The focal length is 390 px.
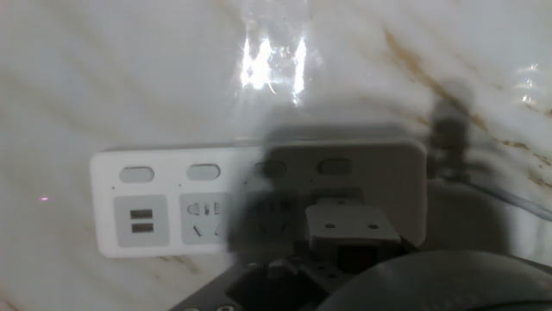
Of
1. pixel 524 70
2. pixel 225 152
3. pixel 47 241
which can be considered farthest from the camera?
pixel 47 241

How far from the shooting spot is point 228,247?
0.25 metres

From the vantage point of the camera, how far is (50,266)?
11.35 inches

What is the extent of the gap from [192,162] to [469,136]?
18.9 centimetres

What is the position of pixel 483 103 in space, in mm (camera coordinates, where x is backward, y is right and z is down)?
(-268, 138, -37)

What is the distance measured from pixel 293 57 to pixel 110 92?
12.9cm

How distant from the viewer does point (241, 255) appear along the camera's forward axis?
285 mm

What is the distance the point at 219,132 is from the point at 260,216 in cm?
6.8

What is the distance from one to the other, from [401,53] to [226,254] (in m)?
0.19

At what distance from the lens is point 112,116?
0.27 m

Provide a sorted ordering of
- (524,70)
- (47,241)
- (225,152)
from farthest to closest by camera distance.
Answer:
(47,241) → (524,70) → (225,152)

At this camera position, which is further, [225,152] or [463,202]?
[463,202]

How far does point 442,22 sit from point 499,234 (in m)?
0.15

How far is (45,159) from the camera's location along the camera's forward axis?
278mm

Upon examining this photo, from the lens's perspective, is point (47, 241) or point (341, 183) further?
point (47, 241)

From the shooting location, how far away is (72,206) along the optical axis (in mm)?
282

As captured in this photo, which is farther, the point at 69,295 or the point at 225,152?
the point at 69,295

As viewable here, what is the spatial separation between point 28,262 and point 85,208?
61mm

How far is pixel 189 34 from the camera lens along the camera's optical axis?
0.27 metres

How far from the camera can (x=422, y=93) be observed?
0.880 feet

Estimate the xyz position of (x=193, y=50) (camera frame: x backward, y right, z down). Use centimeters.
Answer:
(-26.7, -6.0, -7.3)

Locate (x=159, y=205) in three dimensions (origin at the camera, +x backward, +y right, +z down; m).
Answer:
(-0.249, -0.077, 0.031)

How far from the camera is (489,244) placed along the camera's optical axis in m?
0.28
